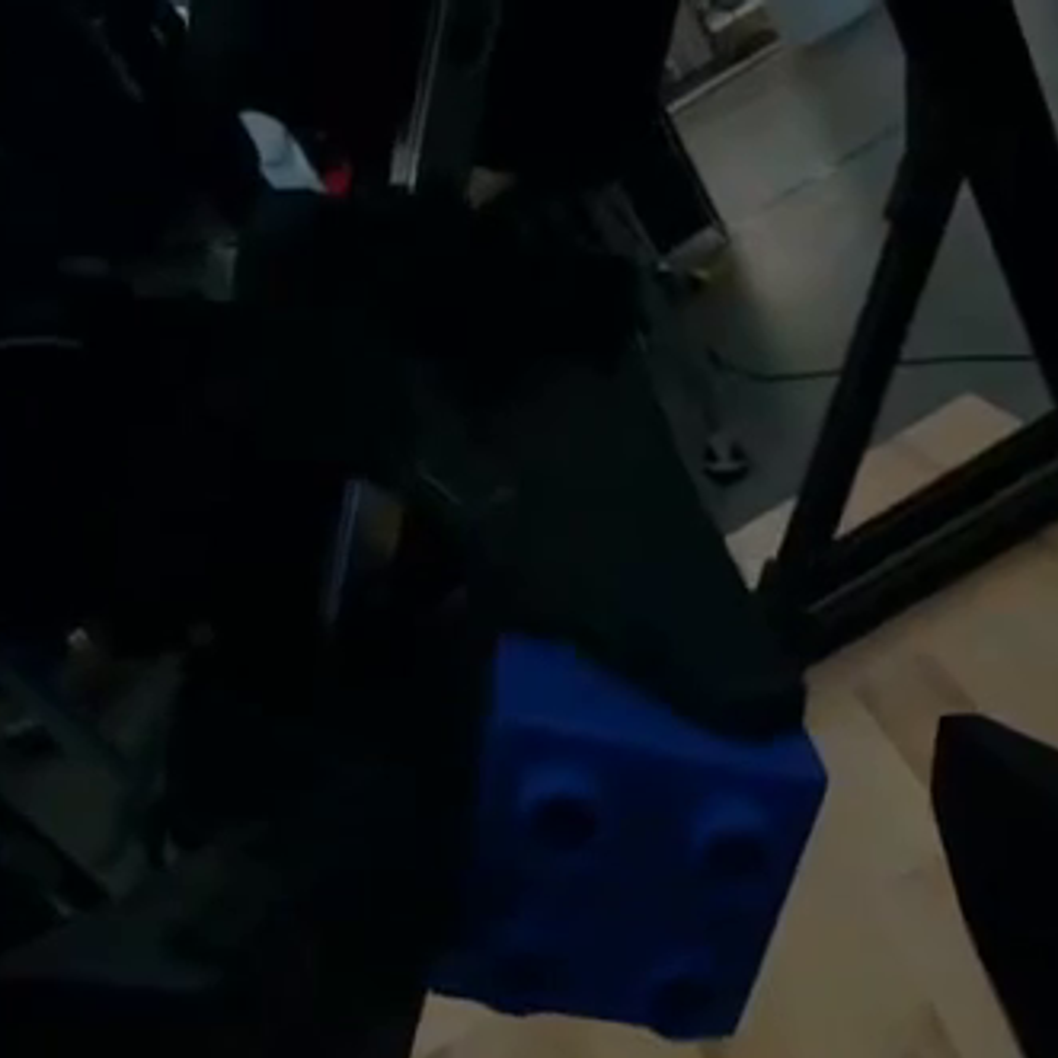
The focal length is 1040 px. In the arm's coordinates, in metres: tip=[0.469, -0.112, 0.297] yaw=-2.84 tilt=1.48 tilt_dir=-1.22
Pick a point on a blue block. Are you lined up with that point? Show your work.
Blue block: at (621, 848)
Spot straight below the gripper: (722, 764)
Error right in the picture ≈ -0.008 m
Error up in the picture ≈ -0.015 m
Picture right, in the arm's axes = (cos(yaw), sin(yaw)) = (cos(-2.84), sin(-2.84)) = (-0.955, -0.297)
Picture up, in the arm's axes = (-sin(yaw), cos(yaw)) = (0.297, -0.955)
Move = error right × picture right + error up × picture up = -0.008 × (-0.955, -0.297) + (-0.015) × (0.297, -0.955) = (0.003, 0.017) m
New position = tip + move = (0.469, -0.112) + (0.003, 0.017) = (0.472, -0.095) m
Distance to move = √(0.003² + 0.017²) = 0.017 m
Lined up (within 0.02 m)? 0.017 < 0.02, so yes
